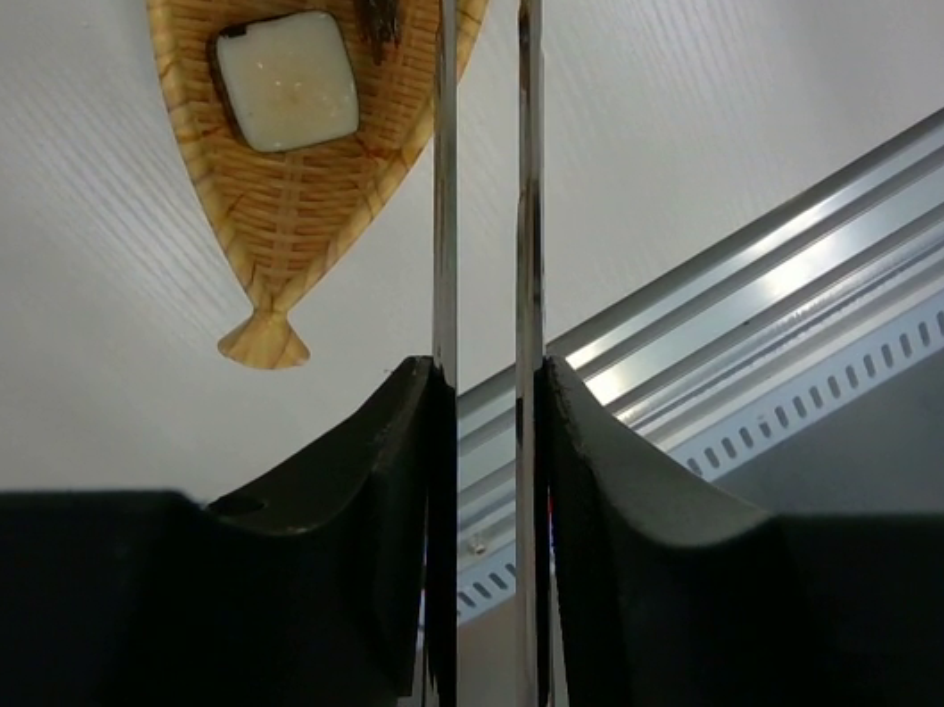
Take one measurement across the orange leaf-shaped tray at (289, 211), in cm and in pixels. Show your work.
Physical size: about 8.7 cm
Opposite edges: (168, 110), (430, 110)
Size in the image = 430 - 168 = 262 px
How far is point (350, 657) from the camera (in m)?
0.066
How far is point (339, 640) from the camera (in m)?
0.061
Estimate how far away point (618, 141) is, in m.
0.299
